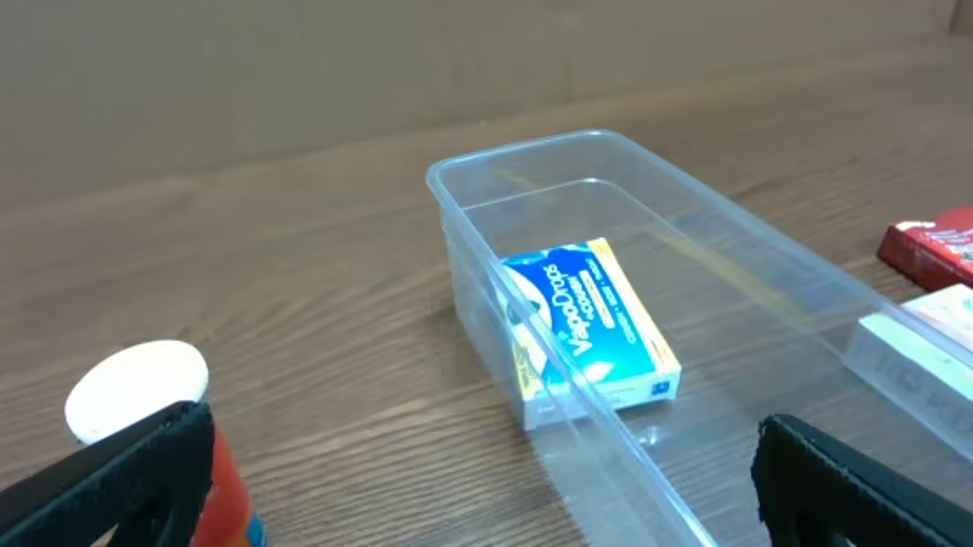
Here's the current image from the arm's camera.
From the lens, the red box seen at (959, 249) is about 362 mm away.
To bring the tool in line with the white cap seen at (152, 374), nudge it left.
Compared with the fingertips, the red box seen at (959, 249) sits off to the side by 308 mm right.
Along the tool axis, the white cap seen at (152, 374) sits beyond the tool tip by 51 mm.
